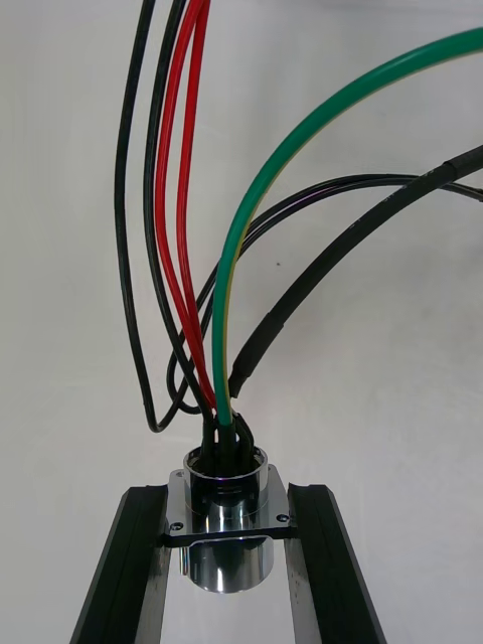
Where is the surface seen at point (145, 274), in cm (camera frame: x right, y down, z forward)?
(-4.1, -2.1, 17.7)

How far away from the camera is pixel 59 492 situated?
0.19m

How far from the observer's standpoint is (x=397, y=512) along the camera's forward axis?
18.4 centimetres

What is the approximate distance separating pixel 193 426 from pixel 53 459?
0.07 meters

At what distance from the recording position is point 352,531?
186mm

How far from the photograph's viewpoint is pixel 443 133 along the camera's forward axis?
0.533 feet

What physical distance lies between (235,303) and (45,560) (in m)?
0.16

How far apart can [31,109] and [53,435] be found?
5.88 inches

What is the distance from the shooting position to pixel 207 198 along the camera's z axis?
0.17 meters

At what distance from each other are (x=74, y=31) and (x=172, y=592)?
26.2 centimetres

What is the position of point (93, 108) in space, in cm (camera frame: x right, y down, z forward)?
(-6.3, -9.2, 16.9)

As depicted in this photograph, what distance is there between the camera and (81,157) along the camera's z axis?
17.2 centimetres

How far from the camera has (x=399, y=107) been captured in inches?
6.37

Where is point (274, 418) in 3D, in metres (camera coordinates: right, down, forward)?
(0.017, 0.045, 0.181)

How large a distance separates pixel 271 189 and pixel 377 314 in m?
0.07

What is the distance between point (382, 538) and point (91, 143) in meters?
0.23

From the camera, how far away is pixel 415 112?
0.16m

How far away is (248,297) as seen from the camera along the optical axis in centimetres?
17.5
